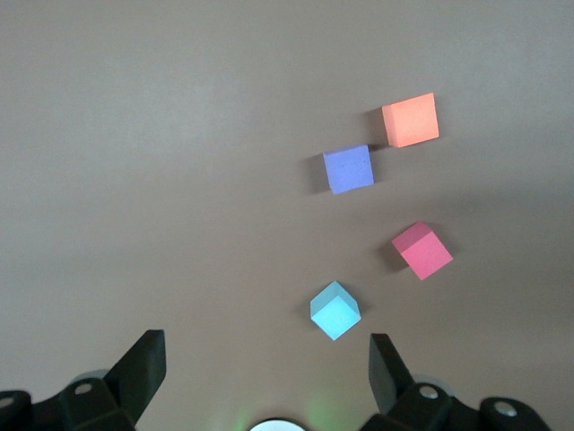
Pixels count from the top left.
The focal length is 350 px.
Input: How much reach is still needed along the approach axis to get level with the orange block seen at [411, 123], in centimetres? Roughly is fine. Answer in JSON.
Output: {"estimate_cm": 34}
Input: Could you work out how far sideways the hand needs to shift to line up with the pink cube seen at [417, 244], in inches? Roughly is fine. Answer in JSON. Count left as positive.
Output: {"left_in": -8}
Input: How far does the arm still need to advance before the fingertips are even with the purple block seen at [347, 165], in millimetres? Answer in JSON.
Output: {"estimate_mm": 358}
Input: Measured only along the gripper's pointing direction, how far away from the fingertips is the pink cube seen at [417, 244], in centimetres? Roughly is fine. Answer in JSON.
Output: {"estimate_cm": 37}
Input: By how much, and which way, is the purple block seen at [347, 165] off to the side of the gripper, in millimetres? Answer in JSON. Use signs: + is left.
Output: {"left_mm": -94}
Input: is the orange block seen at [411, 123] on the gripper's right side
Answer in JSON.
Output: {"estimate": true}
